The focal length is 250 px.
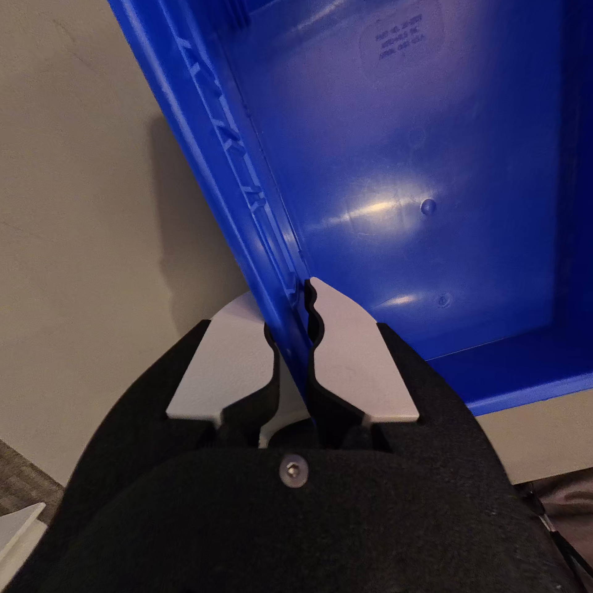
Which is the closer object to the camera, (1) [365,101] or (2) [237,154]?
(2) [237,154]

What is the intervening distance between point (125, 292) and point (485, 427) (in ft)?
1.191

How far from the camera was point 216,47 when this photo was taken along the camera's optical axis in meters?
0.129

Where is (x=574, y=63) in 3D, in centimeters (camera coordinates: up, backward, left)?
(13.0, -13.9, -15.6)

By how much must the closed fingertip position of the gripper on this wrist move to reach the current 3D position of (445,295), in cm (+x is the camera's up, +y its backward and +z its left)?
(-0.7, -5.1, -11.8)

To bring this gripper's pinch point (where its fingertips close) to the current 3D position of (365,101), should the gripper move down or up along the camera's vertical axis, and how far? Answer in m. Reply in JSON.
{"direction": "up", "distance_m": 0.107}

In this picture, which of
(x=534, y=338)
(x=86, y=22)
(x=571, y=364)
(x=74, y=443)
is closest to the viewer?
(x=86, y=22)

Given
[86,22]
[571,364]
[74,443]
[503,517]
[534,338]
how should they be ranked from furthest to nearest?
[74,443] → [534,338] → [571,364] → [86,22] → [503,517]

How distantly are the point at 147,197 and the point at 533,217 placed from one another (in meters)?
0.266

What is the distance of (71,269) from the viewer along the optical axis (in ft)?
0.623

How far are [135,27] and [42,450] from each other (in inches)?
15.50

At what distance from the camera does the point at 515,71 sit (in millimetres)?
141

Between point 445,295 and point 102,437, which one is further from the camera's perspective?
point 445,295

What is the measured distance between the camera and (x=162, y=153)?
15.9 centimetres

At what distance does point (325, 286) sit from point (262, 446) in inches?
9.01

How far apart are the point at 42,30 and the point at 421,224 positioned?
0.249 metres

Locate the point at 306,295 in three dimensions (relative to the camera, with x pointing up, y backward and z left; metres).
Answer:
(0.001, -0.122, -0.005)

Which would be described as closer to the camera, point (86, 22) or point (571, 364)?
point (86, 22)

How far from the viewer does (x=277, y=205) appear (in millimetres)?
163

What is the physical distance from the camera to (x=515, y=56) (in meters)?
0.139

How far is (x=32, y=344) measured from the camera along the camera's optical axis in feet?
0.712

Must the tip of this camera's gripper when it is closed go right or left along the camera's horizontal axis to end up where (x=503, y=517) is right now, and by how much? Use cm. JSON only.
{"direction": "right", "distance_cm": 4.0}

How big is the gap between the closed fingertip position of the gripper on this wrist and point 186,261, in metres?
0.094

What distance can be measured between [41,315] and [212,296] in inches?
5.67

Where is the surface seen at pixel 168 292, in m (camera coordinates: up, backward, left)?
(0.004, -0.197, 0.102)

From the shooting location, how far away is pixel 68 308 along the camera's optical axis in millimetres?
203

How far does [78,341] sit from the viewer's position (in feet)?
0.708
